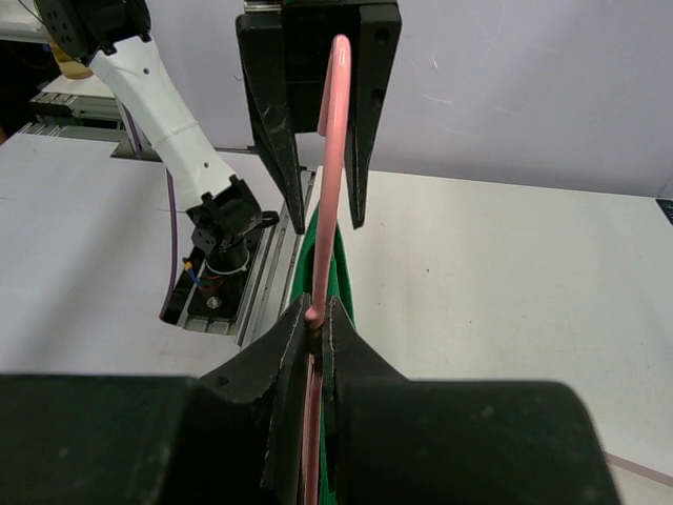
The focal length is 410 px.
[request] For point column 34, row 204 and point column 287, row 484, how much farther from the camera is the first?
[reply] 25.5 inches
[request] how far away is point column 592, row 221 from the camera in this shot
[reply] 29.2 inches
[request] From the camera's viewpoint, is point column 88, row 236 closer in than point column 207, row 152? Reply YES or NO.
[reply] NO
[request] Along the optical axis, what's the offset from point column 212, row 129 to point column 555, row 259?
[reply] -5.9 inches
